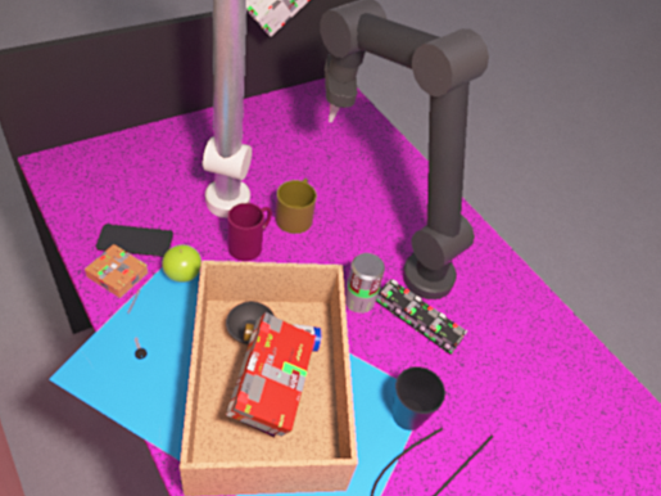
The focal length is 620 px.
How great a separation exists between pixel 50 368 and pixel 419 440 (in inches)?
50.43

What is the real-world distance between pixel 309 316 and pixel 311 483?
1.118ft

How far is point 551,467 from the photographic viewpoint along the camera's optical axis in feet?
3.67

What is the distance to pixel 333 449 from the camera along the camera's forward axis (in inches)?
42.93

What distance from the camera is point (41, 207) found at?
1354mm

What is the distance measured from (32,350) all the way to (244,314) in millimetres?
1051

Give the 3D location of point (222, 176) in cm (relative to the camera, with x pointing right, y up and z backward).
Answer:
(-22.7, 15.1, -132.6)

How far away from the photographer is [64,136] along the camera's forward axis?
1462 mm

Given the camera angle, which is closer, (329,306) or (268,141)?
(329,306)

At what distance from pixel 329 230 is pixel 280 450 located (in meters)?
0.51

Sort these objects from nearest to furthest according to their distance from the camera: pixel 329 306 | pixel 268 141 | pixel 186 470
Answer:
pixel 186 470 < pixel 329 306 < pixel 268 141

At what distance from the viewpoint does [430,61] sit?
994 millimetres

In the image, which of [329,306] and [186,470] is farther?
[329,306]

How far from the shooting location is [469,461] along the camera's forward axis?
1.10 m

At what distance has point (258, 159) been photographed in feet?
5.01

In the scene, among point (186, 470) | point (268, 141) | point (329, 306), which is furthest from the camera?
point (268, 141)

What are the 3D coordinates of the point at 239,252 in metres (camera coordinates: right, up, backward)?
(-0.188, -0.009, -1.307)

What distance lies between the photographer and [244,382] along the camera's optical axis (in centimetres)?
100.8

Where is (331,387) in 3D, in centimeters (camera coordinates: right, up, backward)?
(0.3, -25.6, -116.3)

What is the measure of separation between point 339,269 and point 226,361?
0.27 m

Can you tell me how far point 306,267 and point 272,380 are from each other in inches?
9.46

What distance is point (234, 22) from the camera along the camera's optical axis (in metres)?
1.06
